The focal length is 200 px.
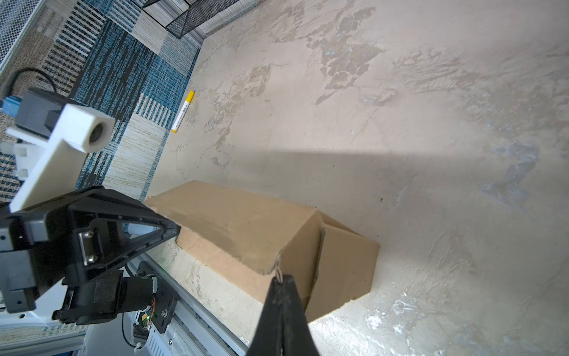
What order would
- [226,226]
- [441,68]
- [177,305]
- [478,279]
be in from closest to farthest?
[226,226] → [478,279] → [441,68] → [177,305]

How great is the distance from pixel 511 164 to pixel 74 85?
2.988ft

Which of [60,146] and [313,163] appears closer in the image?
[60,146]

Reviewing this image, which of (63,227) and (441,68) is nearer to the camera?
(63,227)

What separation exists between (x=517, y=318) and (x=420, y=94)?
0.733ft

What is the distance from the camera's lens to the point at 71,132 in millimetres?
159

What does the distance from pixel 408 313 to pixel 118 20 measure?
0.95 m

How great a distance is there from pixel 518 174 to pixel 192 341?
0.49m

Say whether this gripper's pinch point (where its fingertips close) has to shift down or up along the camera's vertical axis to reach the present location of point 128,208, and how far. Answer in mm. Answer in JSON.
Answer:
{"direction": "up", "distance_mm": 23}

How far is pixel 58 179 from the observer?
0.17 meters

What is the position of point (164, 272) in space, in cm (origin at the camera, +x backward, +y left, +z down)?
(-46.6, 27.2, 20.9)

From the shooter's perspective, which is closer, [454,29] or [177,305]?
[454,29]

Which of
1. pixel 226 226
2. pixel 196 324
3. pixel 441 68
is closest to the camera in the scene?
pixel 226 226

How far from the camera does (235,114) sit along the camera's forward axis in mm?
484

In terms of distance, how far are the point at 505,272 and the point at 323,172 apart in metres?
0.20

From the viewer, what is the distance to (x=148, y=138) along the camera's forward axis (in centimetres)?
70.8

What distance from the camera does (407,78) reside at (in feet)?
0.88

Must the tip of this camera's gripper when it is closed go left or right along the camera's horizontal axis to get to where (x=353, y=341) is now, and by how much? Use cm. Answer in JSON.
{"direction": "right", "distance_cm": 7.8}

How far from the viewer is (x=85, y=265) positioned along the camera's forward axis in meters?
0.17

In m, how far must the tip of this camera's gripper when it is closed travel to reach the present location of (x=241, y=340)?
0.27

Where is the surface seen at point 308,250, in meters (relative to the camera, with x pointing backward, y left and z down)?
(-0.116, -0.016, 0.040)

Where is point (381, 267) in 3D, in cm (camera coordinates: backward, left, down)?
(-22.3, -11.2, 9.5)

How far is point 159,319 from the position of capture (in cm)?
41.0

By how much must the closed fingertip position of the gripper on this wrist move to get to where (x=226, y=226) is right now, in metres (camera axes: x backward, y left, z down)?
(-0.034, 0.036, -0.020)

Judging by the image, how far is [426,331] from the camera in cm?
18.8

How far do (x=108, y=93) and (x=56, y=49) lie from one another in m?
0.13

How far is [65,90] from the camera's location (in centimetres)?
54.8
